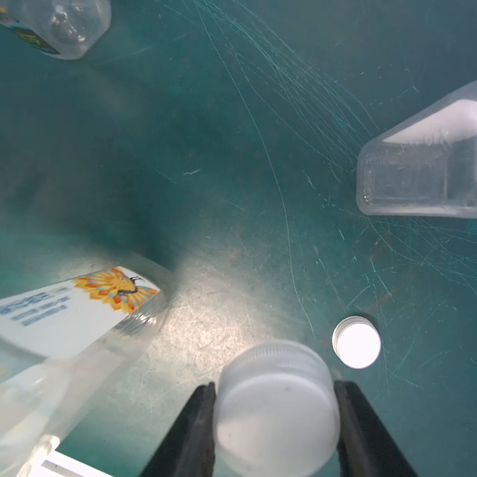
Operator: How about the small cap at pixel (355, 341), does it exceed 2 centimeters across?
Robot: yep
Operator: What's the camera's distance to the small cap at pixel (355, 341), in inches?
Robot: 9.9 inches
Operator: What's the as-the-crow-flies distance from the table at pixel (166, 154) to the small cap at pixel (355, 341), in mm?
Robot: 222 millimeters
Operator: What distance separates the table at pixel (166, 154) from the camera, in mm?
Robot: 240 millimeters
